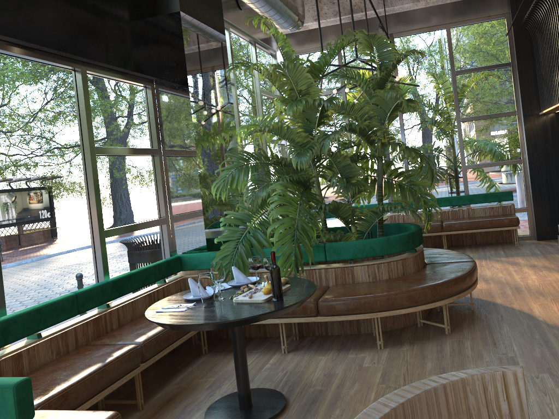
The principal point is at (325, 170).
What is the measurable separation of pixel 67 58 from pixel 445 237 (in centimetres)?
599

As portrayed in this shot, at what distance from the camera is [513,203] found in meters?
7.98

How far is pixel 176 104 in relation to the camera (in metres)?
4.91

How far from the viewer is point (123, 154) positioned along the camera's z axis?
4355 mm

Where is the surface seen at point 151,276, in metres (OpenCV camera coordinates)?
(-1.55, 0.95, 4.32)

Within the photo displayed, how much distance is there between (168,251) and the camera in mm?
4889

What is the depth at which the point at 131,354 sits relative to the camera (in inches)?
127

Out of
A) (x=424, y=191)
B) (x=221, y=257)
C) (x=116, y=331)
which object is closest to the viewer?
(x=116, y=331)

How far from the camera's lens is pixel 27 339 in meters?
3.15

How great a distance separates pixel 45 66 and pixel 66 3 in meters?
0.54

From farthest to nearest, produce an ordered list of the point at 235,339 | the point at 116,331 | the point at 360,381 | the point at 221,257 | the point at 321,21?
the point at 321,21 > the point at 221,257 > the point at 116,331 > the point at 360,381 > the point at 235,339

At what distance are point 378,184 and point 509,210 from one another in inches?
149

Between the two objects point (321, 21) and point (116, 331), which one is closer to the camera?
point (116, 331)

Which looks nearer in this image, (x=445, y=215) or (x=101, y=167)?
(x=101, y=167)

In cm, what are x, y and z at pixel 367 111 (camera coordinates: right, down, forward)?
(46, -65, 527)

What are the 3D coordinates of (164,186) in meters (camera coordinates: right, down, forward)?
(-1.64, 0.16, 4.93)

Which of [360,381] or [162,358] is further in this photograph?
[162,358]

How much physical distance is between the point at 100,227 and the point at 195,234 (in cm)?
108

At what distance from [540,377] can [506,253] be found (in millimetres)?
4194

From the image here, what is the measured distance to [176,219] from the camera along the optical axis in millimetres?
4935

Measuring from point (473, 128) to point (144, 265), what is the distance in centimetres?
585

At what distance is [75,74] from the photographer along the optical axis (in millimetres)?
3972

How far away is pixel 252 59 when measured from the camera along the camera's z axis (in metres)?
7.84
